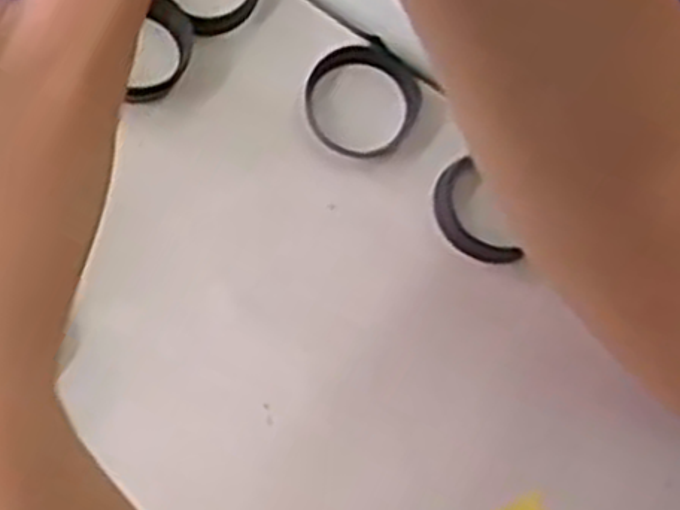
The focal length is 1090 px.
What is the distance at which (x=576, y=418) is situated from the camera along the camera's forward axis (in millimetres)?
432

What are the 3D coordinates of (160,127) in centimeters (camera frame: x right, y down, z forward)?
(-7.1, -5.0, 42.6)

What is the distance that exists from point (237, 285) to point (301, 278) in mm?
25

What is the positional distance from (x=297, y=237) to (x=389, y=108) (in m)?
0.065

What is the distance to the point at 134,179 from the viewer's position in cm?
41.6

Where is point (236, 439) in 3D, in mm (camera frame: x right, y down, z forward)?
(-39, 68, 404)

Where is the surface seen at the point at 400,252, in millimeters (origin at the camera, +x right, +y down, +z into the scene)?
(20, -1, 434)

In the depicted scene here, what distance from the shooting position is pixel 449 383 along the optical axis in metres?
0.427

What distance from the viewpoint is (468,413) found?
1.400 feet

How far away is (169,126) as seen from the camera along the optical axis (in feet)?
1.405

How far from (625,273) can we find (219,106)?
0.541ft

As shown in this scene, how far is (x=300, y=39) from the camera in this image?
1.462ft

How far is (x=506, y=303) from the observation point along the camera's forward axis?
1.436 feet

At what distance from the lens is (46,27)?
18.8 cm

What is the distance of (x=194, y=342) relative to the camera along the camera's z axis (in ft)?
1.333
